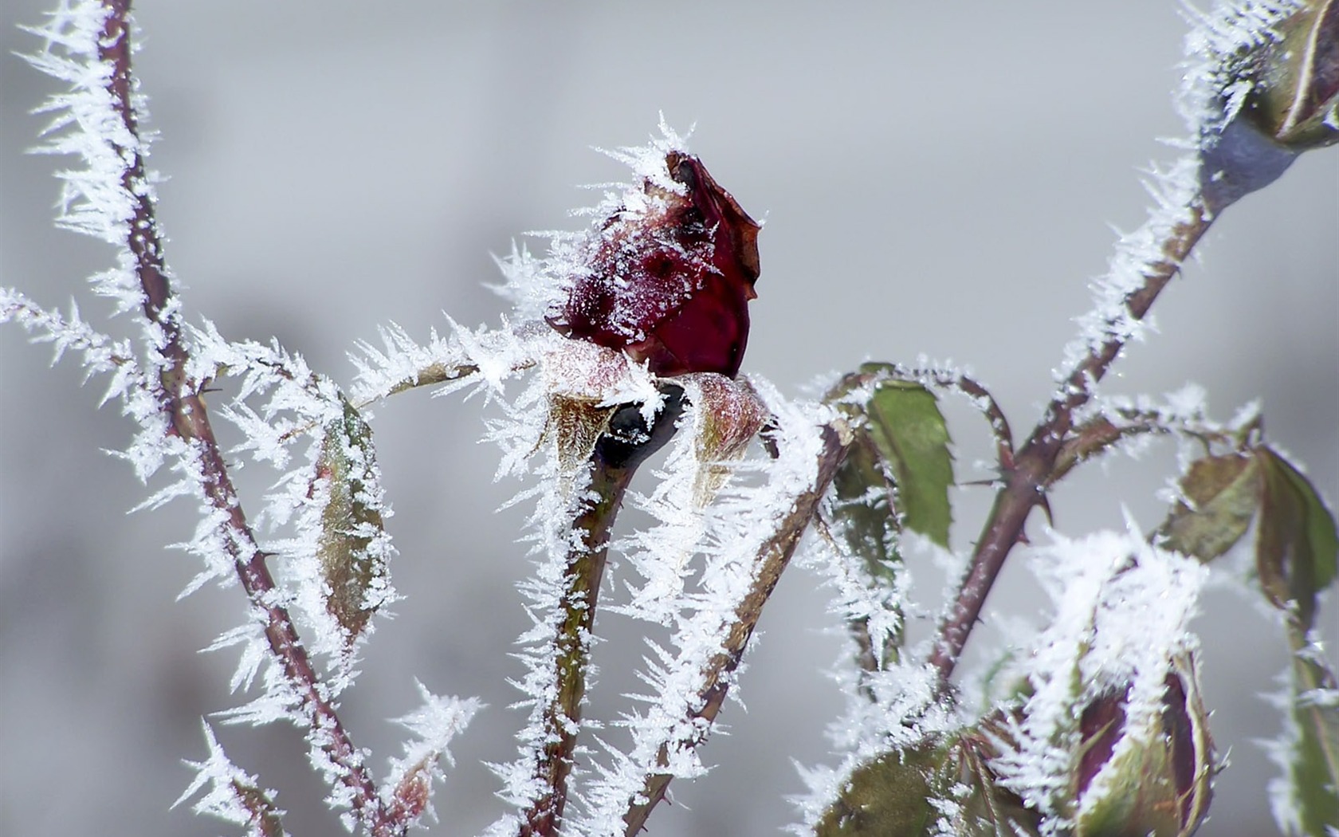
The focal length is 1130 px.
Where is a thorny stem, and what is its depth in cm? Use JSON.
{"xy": [1051, 449], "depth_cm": 17.4}
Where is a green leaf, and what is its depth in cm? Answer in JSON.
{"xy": [350, 523], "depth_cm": 14.0}
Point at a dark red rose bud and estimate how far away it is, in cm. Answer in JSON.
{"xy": [669, 277], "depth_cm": 14.3}
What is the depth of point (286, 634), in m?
0.144
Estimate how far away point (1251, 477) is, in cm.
17.4
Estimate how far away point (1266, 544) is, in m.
0.173
